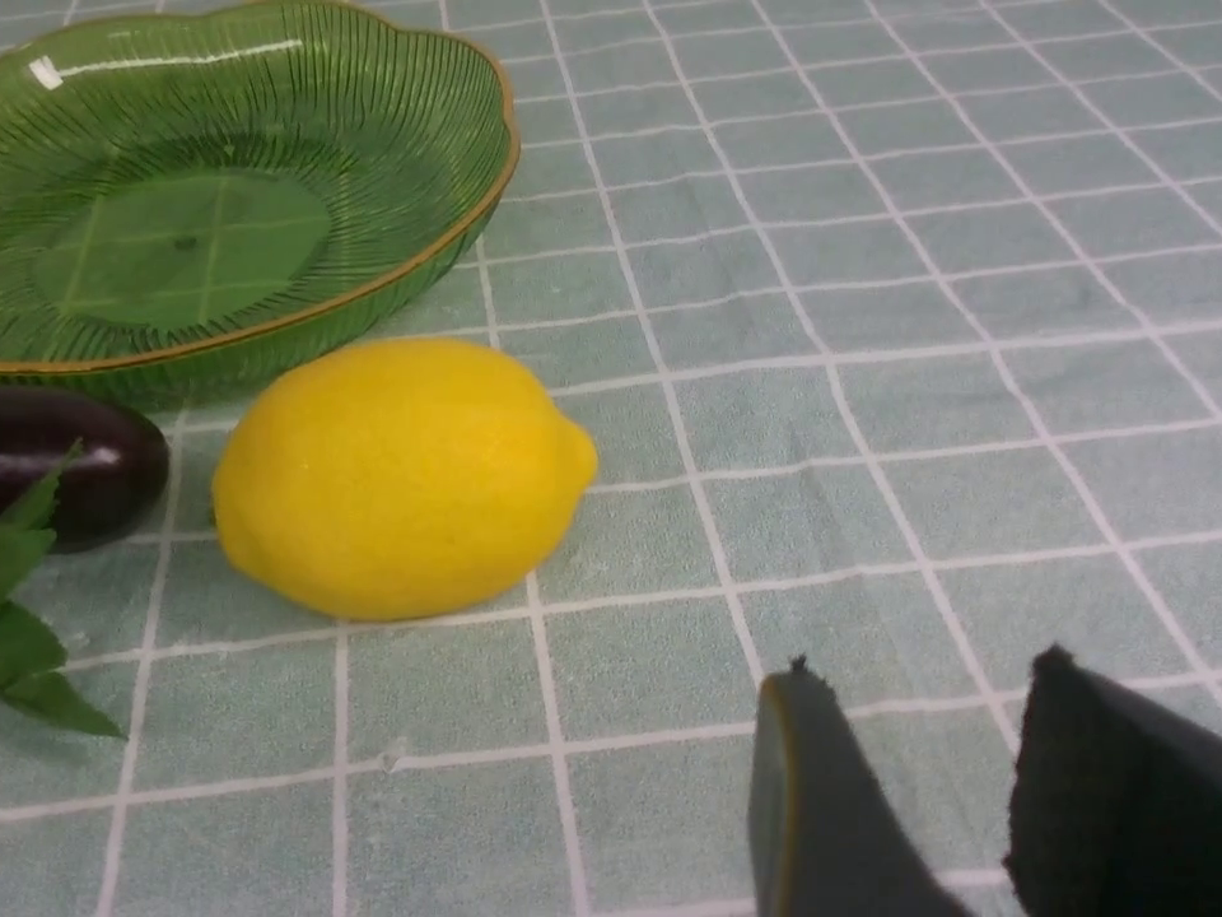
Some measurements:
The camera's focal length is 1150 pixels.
* **estimated width of the lemon at 401,479 (mm):** 90
* **the lemon at 401,479 z distance from camera (mm):** 249
